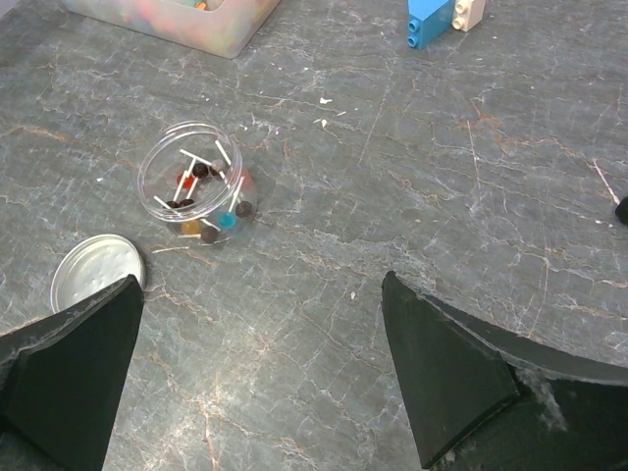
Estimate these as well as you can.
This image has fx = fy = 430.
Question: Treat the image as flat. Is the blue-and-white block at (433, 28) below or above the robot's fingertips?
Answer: Above

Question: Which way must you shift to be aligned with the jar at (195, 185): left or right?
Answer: left

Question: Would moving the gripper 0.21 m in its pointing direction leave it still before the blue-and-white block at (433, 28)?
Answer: Yes

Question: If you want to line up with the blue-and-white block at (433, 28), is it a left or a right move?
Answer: right

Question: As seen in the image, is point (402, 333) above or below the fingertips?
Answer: Below

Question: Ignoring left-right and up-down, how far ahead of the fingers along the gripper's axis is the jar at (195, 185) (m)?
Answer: 0.191

